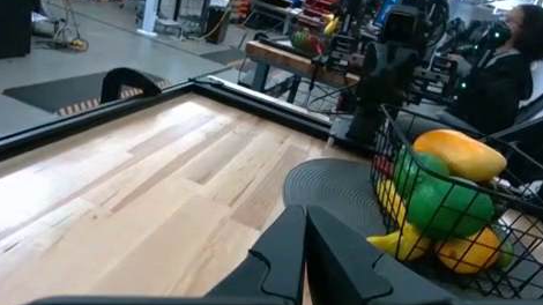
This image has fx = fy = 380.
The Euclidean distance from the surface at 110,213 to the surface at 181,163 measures 147 mm.
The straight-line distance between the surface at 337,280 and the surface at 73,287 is 269 mm.
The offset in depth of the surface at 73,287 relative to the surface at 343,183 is -309 mm.
